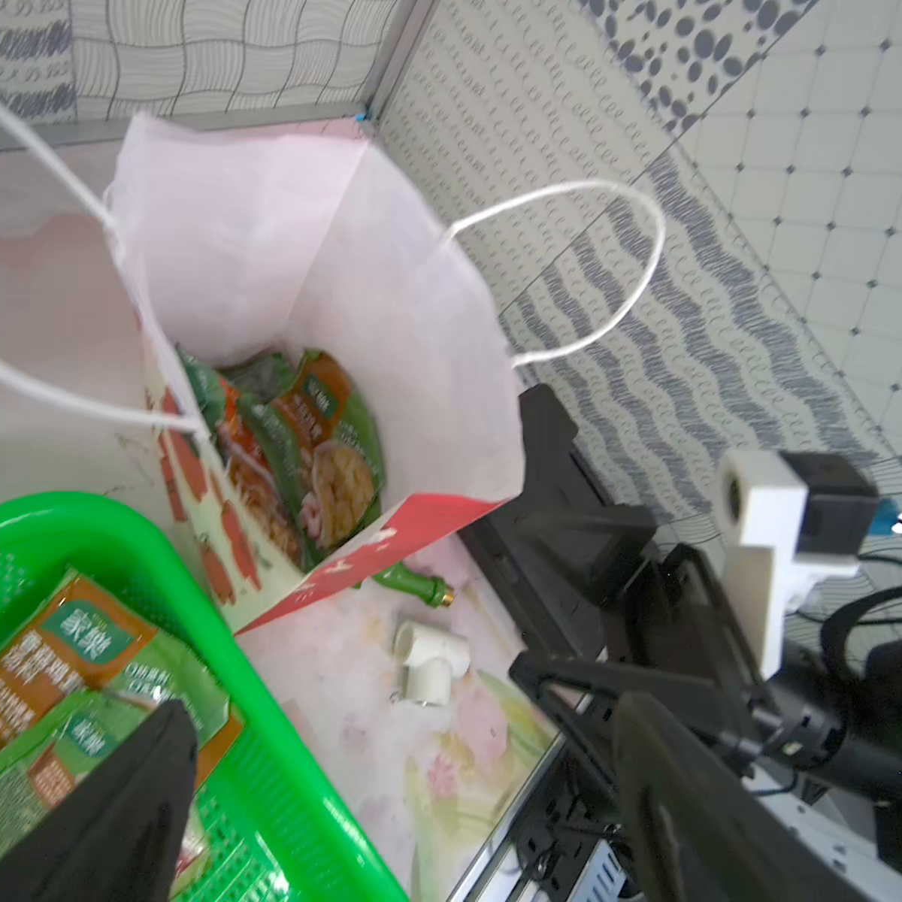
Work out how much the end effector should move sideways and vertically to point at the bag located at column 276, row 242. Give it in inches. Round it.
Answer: Left 3 in / up 2 in.
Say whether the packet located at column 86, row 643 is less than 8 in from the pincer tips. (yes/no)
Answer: No.
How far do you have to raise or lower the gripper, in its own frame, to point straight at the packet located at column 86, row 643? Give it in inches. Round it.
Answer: Down 6 in.
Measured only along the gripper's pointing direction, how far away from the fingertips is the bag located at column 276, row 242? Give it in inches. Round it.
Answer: About 10 in.
